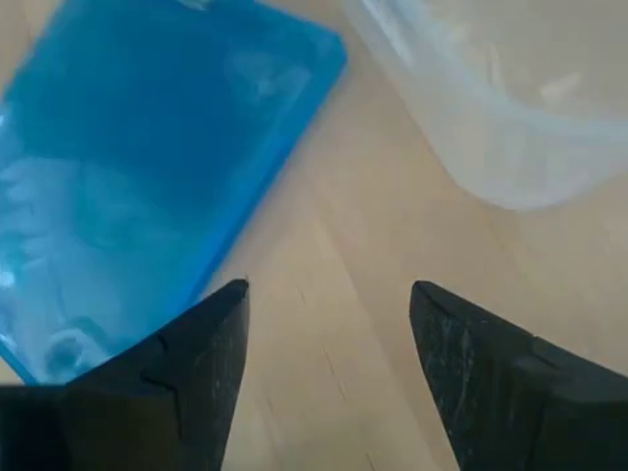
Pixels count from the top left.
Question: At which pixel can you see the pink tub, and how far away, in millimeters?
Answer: Not in view.

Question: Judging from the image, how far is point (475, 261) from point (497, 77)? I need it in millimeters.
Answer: Roughly 62 millimeters.

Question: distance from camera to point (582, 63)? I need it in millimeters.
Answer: Roughly 136 millimeters.

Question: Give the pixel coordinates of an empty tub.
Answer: (544, 90)

